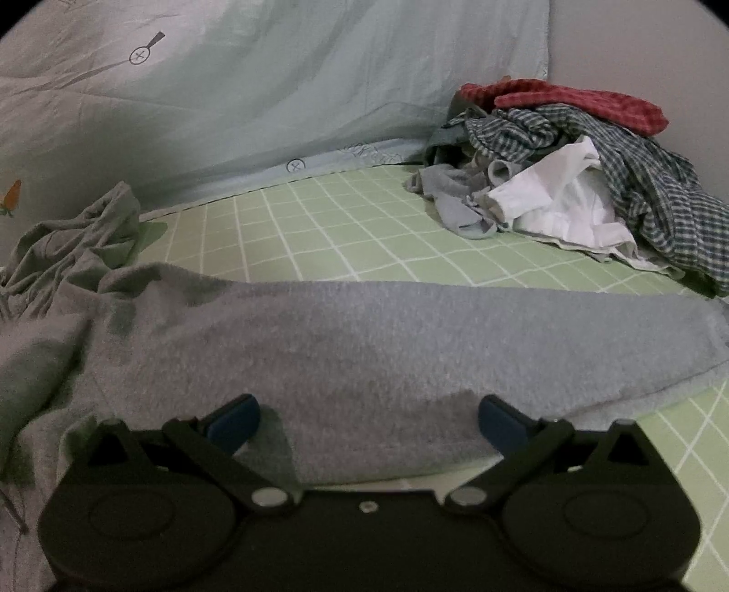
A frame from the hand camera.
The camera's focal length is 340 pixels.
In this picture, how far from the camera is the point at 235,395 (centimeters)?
Approx. 15.9cm.
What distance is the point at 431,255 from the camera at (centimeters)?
Approx. 27.7cm.
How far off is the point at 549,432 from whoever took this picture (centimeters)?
Approx. 7.7cm.
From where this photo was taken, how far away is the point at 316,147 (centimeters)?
Approx. 46.0cm.
